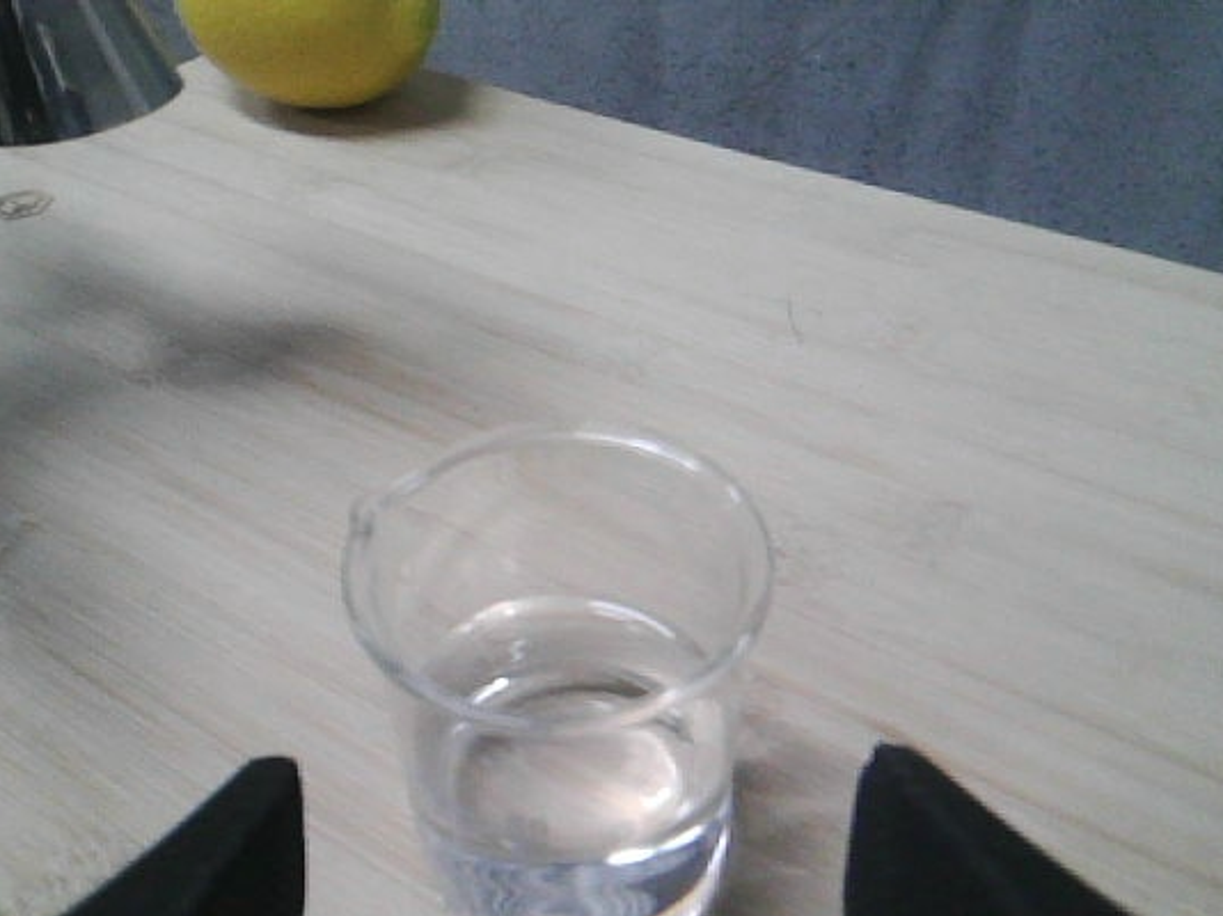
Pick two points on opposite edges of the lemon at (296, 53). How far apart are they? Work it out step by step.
True size ~ 6.6 cm
Endpoints: (204, 53), (424, 53)
Size in the image = 424 - 204 = 220 px
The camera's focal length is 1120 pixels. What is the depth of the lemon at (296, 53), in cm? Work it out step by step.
Distance = focal length * true size / size in the image = 1120 * 6.6 / 220 = 33.6 cm
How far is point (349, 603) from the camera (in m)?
0.128
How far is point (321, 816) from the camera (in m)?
0.172
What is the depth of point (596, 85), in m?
0.468
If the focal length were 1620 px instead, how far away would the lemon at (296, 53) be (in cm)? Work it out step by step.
Distance = focal length * true size / size in the image = 1620 * 6.6 / 220 = 48.6 cm
